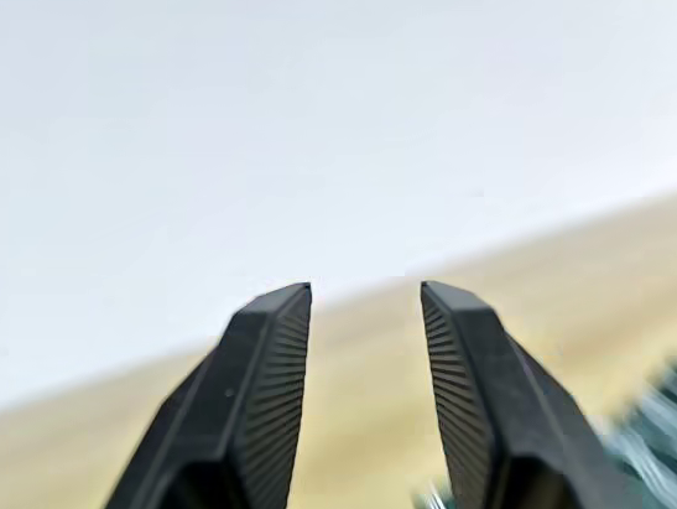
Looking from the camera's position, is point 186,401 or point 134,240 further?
point 134,240

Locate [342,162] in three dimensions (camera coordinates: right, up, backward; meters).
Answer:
(0.005, 0.127, -0.528)

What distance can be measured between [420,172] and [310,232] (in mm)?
189

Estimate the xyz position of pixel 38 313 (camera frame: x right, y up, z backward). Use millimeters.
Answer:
(-371, -74, -458)

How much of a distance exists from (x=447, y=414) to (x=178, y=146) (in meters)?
0.472

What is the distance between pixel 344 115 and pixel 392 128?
7.3 centimetres

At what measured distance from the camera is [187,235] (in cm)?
49.5

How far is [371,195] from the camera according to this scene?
0.558 metres

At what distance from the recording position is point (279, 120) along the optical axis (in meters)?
0.484

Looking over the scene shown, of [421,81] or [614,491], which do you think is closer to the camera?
[614,491]

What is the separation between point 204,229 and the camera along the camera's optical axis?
50.0 centimetres

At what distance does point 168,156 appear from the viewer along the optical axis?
1.512ft

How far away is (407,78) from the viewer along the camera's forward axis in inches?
20.40

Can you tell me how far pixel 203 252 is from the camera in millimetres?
507

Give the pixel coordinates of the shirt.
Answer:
(660, 455)

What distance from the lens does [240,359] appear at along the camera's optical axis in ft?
0.203

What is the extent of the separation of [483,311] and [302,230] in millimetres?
479
